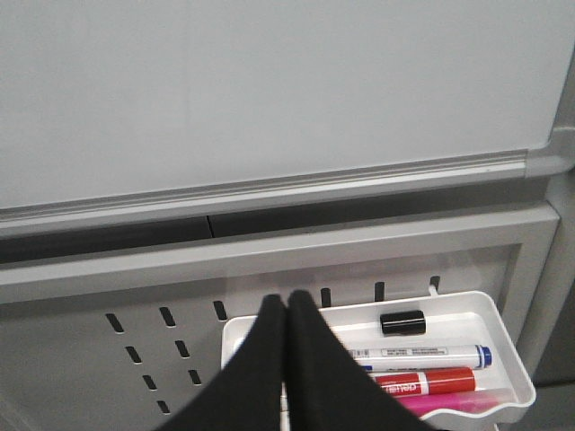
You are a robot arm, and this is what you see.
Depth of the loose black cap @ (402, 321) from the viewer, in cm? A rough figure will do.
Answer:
Estimated at 37 cm.
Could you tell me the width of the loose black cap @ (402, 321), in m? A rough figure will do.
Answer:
I'd put it at 0.02 m.
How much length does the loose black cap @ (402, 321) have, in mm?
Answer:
Around 36 mm long.
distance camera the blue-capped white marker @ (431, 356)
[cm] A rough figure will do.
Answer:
35 cm or so.
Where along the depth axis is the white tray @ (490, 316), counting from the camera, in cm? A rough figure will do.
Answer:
Around 37 cm.
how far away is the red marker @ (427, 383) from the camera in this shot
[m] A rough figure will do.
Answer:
Around 0.33 m.
